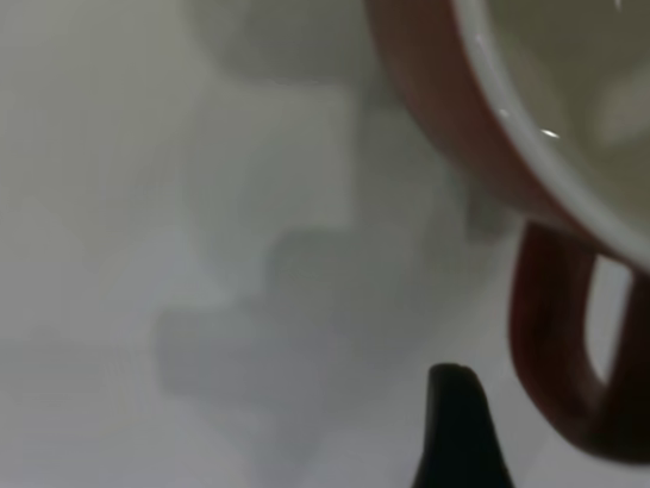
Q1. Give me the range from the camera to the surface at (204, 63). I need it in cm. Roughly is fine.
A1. Roughly 17 cm.

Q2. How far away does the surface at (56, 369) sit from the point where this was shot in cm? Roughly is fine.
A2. Roughly 19 cm.

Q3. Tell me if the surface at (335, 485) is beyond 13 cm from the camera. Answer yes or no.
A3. Yes.

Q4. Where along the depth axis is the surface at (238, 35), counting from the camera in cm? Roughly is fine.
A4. Roughly 17 cm.

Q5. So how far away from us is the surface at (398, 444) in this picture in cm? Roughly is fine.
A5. Roughly 19 cm.

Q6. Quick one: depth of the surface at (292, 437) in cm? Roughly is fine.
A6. Roughly 19 cm.

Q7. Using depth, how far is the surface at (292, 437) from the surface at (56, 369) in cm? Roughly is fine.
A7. Roughly 6 cm.

